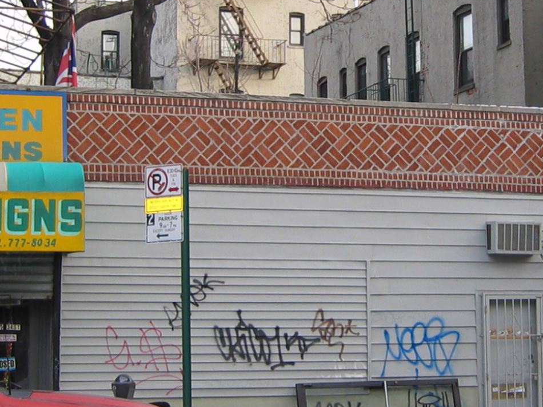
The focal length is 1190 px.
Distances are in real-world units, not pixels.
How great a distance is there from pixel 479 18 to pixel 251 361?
14.0 meters

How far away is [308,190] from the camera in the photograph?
1468 centimetres

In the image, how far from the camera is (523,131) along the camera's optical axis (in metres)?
15.6

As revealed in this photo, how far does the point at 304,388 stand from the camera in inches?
565

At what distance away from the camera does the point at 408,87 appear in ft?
93.8

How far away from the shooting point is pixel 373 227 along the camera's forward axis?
14.9 metres

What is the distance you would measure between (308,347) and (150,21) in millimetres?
8221

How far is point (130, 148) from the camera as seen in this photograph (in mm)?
14124

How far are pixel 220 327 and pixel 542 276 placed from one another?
4310 mm

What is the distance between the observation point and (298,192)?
1465 centimetres

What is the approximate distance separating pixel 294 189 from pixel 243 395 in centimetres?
256

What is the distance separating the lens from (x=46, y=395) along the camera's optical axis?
361 inches

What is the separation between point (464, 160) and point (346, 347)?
2.88m

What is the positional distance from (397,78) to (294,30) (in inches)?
474

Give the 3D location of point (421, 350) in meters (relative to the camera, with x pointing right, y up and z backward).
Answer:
(1.88, -1.85, -14.86)

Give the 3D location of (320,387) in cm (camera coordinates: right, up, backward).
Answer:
(59, -224, -1446)

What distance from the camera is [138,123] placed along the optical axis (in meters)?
14.2

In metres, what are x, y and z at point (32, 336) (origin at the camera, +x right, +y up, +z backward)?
(-2.78, -1.55, -14.06)
